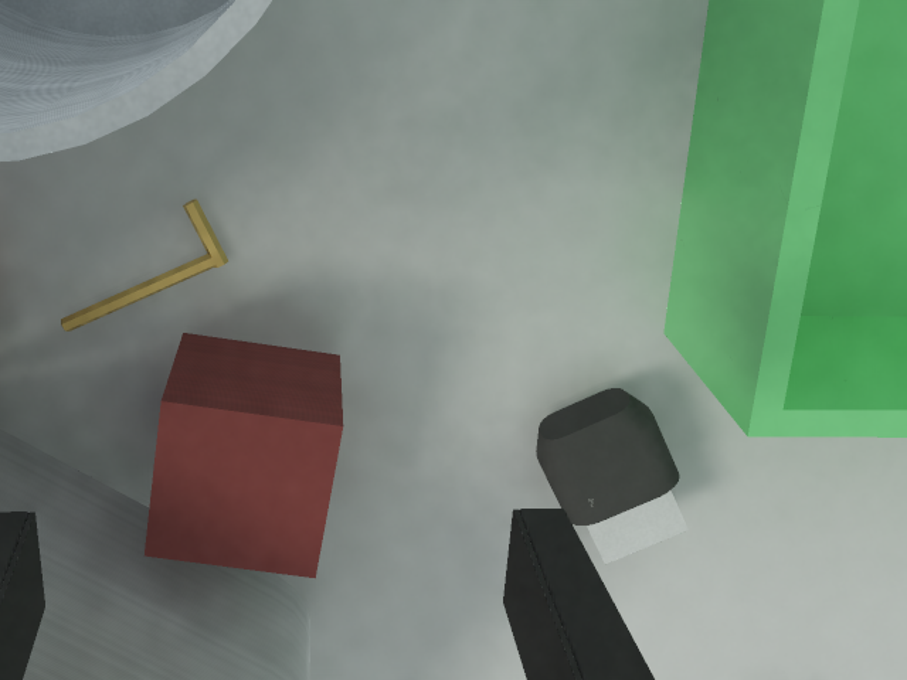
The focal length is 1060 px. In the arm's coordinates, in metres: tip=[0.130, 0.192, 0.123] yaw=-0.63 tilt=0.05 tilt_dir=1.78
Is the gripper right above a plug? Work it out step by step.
Plug: at (611, 472)
Spot straight below the gripper: (291, 333)
Offset right in the image ≈ 0.067 m
Offset up in the image ≈ -0.024 m
Image right, in the arm's axes = (cos(yaw), sin(yaw)) = (cos(-0.63), sin(-0.63)) = (0.808, -0.589)
Image up, in the arm's axes = (-sin(yaw), cos(yaw)) = (0.589, 0.808)
Move = offset right · image right + offset up · image up = 0.067 · (0.808, -0.589) + (-0.024) · (0.589, 0.808) = (0.040, -0.059) m
Goal = tip + move = (0.130, 0.192) + (0.040, -0.059) = (0.170, 0.133) m
Length of the move = √(0.040² + (-0.059)²) = 0.071 m
Lined up (within 0.02 m)? 0.071 ≥ 0.02, so no
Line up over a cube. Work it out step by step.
Cube: at (245, 456)
Spot straight below the gripper: (291, 333)
Offset right in the image ≈ -0.008 m
Offset up in the image ≈ -0.011 m
Image right, in the arm's axes = (cos(yaw), sin(yaw)) = (cos(-0.63), sin(-0.63)) = (0.808, -0.589)
Image up, in the arm's axes = (-sin(yaw), cos(yaw)) = (0.589, 0.808)
Move = offset right · image right + offset up · image up = -0.008 · (0.808, -0.589) + (-0.011) · (0.589, 0.808) = (-0.013, -0.004) m
Goal = tip + move = (0.130, 0.192) + (-0.013, -0.004) = (0.117, 0.188) m
Length of the move = √((-0.013)² + (-0.004)²) = 0.014 m
Already lined up (within 0.02 m)? 0.014 < 0.02, so yes
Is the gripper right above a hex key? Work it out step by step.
Hex key: at (160, 281)
Spot straight below the gripper: (291, 333)
Offset right in the image ≈ -0.027 m
Offset up in the image ≈ 0.012 m
Image right, in the arm's axes = (cos(yaw), sin(yaw)) = (cos(-0.63), sin(-0.63)) = (0.808, -0.589)
Image up, in the arm's axes = (-sin(yaw), cos(yaw)) = (0.589, 0.808)
Move = offset right · image right + offset up · image up = -0.027 · (0.808, -0.589) + 0.012 · (0.589, 0.808) = (-0.015, 0.026) m
Goal = tip + move = (0.130, 0.192) + (-0.015, 0.026) = (0.115, 0.218) m
Length of the move = √((-0.015)² + 0.026²) = 0.030 m
Lined up (within 0.02 m)? 0.030 ≥ 0.02, so no
